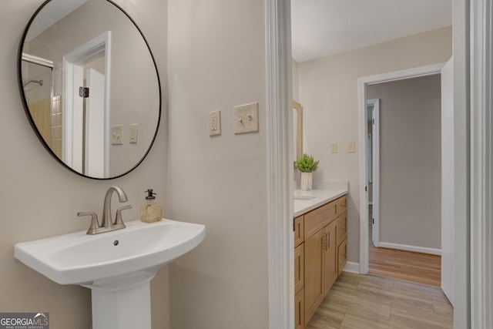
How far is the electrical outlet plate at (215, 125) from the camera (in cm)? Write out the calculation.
Edges: (214, 111), (215, 136)
True span ≈ 12.9 cm
Span in the image = √((215 − 214)² + (136 − 111)²) = 25 px
Focal length ≈ 240 px
Depth = focal length × true span / span in the image = 240 × 12.9 / 25 = 123.8 cm
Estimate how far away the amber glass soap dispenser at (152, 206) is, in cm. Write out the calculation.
Edges: (151, 188), (151, 223)
True span ≈ 18.0 cm
Span in the image = 223 − 188 = 35 px
Depth = focal length × true span / span in the image = 240 × 18.0 / 35 = 123.4 cm
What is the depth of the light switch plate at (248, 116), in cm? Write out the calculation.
Edges: (247, 103), (247, 133)
True span ≈ 13.9 cm
Span in the image = 133 − 103 = 30 px
Depth = focal length × true span / span in the image = 240 × 13.9 / 30 = 111.2 cm
